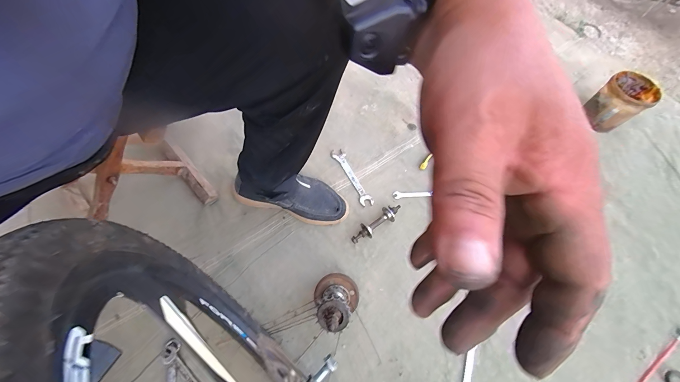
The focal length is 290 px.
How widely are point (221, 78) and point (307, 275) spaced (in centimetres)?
41.8

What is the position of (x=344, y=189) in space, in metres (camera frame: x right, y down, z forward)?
(0.011, -0.003, 0.718)

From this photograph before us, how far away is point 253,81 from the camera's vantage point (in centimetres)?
39.2

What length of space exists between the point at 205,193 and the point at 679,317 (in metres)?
1.063

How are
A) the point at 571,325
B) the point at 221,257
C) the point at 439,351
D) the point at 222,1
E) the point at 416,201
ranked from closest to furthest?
the point at 571,325
the point at 222,1
the point at 439,351
the point at 221,257
the point at 416,201

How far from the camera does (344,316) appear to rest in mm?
482

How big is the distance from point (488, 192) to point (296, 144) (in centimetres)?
40.0

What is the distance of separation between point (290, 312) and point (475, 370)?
0.375 meters

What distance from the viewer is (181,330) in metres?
0.291

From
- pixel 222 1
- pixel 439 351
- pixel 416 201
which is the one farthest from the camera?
pixel 416 201

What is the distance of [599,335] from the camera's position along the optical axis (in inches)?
23.16

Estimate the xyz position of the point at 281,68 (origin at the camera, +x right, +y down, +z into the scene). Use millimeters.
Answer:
(-75, -159, 370)

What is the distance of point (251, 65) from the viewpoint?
381 mm

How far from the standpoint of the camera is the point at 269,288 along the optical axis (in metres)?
0.602

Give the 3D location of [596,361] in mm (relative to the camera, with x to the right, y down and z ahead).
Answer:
(505, 337, 564)

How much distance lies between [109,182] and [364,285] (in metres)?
0.526

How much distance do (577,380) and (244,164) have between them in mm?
762

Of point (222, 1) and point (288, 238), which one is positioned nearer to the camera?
point (222, 1)

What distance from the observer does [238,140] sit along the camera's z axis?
777 millimetres

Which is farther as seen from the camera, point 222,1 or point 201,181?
point 201,181

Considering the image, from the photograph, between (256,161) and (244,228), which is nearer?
(256,161)

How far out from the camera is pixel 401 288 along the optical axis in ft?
2.021

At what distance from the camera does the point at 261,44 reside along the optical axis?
1.195 feet
